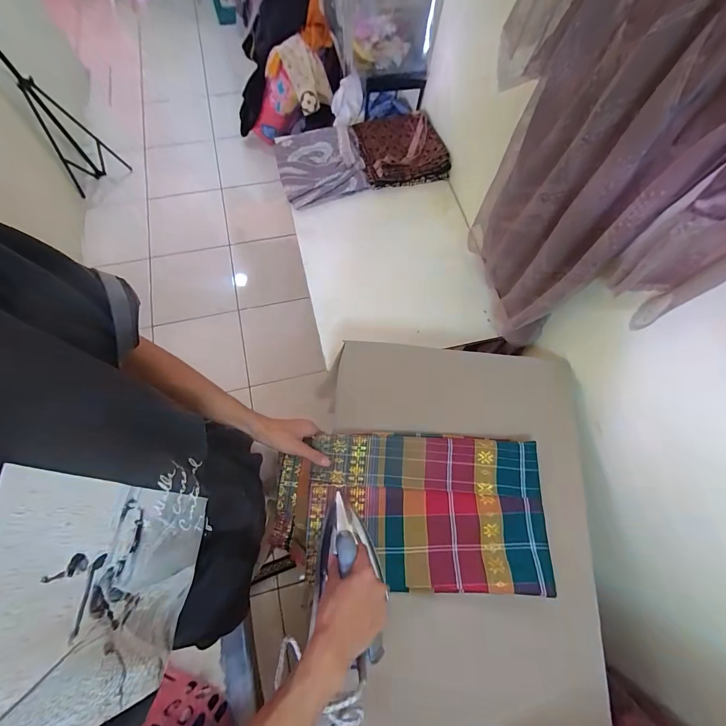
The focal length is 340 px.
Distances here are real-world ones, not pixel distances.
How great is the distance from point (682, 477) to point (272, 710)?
2.047 feet

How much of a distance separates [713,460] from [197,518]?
691 mm

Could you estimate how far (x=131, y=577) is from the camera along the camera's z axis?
300mm

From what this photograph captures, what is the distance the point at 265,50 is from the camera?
1.702 m

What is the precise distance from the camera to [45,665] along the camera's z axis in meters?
0.205

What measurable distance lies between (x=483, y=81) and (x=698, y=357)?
89.3 centimetres

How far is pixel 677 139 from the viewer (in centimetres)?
40.8

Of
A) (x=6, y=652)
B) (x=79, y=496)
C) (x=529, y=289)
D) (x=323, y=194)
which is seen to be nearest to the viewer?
(x=6, y=652)

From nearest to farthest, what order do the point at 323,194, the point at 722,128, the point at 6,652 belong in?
1. the point at 6,652
2. the point at 722,128
3. the point at 323,194

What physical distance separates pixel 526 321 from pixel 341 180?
0.681 meters

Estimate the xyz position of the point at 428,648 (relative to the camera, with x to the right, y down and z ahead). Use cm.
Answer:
(10.2, 44.5, 52.2)

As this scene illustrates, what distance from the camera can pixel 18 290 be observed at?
257 millimetres

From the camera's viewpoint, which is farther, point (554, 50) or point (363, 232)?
point (363, 232)

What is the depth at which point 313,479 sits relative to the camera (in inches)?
23.12

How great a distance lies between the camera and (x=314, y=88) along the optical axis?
1.692 metres

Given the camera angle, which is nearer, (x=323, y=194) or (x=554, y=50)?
(x=554, y=50)

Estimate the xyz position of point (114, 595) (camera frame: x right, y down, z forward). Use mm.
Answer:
(-208, 195, 282)

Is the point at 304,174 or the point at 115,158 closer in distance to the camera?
the point at 304,174

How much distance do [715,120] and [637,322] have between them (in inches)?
9.50

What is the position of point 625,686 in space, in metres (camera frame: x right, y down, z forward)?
(0.539, 0.666, 0.690)

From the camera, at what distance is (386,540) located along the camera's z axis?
22.44 inches

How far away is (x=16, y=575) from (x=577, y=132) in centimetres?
79.1

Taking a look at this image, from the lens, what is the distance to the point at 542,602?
546 mm
